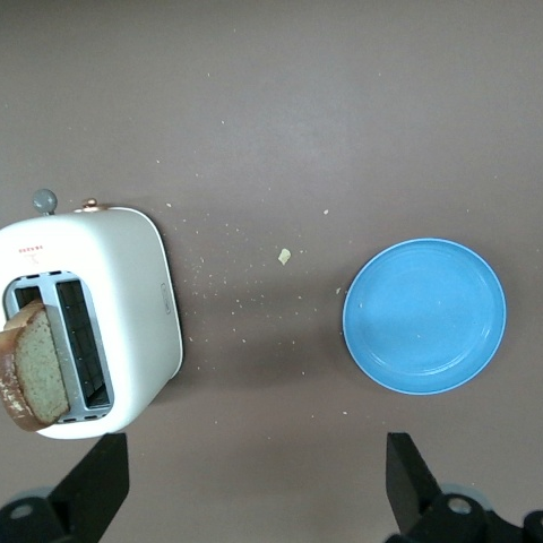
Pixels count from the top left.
> If you ran np.fliplr on the photo, which side would the toaster appear on, left or right? Answer in JSON.
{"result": "right"}
> If the toaster were knocked straight sideways toward the closer of the photo's left and right edges, which edge would it head for, right or left? Answer in JSON.
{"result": "left"}
